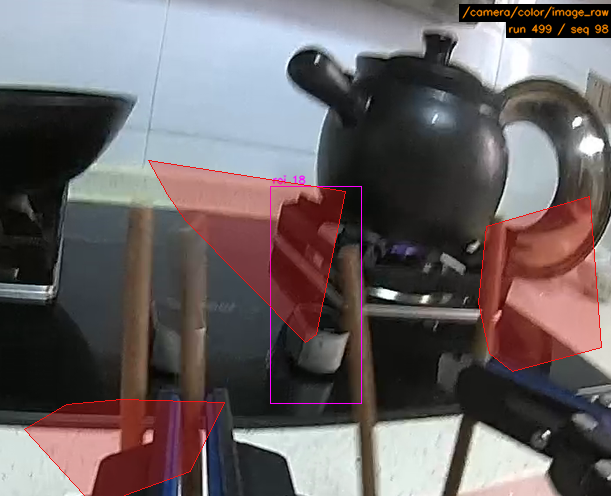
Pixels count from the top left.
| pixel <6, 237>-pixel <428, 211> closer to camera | pixel <6, 237> |
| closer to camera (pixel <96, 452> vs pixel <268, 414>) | pixel <96, 452> |
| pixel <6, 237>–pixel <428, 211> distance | 0.381 m |
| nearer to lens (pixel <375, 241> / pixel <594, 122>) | pixel <375, 241> |
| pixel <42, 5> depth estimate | 0.614 m |
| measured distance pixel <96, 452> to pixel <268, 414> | 0.110 m |
